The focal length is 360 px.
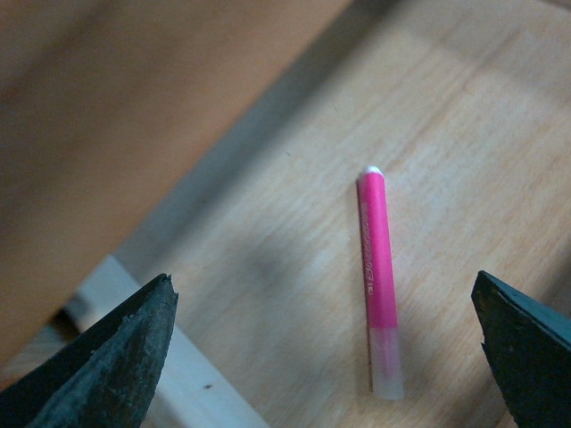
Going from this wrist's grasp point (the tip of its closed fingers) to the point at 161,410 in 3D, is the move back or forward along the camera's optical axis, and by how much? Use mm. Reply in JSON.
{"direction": "forward", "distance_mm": 40}

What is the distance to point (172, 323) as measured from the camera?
0.103 metres

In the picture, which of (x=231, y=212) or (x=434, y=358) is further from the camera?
(x=231, y=212)

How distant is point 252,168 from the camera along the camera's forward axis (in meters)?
0.257

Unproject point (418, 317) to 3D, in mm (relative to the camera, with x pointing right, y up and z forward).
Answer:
(75, -55, 199)

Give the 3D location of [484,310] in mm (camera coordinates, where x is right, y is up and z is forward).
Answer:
(53, -24, 94)

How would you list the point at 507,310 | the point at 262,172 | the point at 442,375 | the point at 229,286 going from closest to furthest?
the point at 507,310 → the point at 442,375 → the point at 229,286 → the point at 262,172

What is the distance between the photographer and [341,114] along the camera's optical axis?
26.0cm

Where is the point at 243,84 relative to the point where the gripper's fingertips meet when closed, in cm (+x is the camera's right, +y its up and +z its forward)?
(-2.4, 6.3, 1.4)

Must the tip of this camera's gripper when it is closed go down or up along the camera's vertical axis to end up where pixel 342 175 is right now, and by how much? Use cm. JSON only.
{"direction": "up", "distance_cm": 4.9}

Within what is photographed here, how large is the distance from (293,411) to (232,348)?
4.8 centimetres

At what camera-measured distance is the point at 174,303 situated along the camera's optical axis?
104mm

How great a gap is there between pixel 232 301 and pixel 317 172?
104 mm

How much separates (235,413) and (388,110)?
21.5 cm

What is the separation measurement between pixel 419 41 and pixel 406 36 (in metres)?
0.011

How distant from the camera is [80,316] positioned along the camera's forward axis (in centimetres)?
15.3

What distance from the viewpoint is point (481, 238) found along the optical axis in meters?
0.209

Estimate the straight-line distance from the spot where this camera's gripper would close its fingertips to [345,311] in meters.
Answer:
0.114

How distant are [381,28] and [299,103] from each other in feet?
0.300

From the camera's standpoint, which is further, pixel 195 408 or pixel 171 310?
pixel 195 408

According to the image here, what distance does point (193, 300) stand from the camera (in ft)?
0.723

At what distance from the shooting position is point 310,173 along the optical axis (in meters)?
0.249

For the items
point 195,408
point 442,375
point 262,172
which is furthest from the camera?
point 262,172

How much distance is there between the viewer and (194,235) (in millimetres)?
239

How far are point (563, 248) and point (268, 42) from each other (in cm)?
19.8

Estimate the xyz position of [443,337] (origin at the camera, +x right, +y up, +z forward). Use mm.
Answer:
(87, -65, 194)

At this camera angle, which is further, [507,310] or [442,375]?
[442,375]
